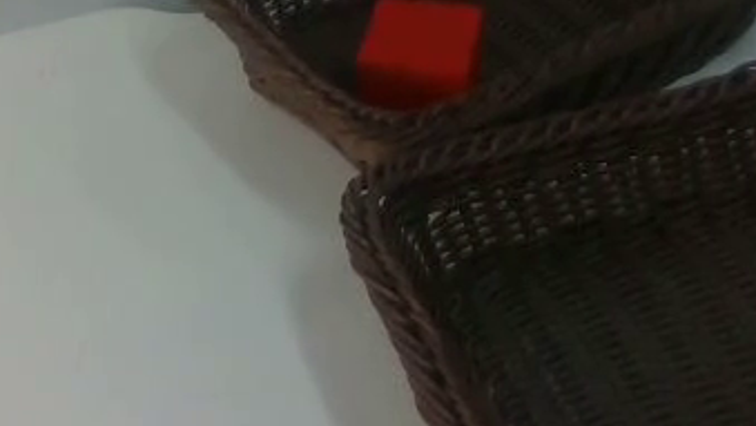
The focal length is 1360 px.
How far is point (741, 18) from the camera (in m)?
0.675
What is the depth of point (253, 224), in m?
0.623
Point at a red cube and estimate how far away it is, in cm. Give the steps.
Location: (420, 54)
Opposite edges: (360, 53), (478, 53)
Apparent size = 478 - 360 = 118 px
Real size ≈ 5.2 cm
Depth = focal length · real size / apparent size = 1360 · 5.2 / 118 = 59.9 cm
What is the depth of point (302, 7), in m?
0.707
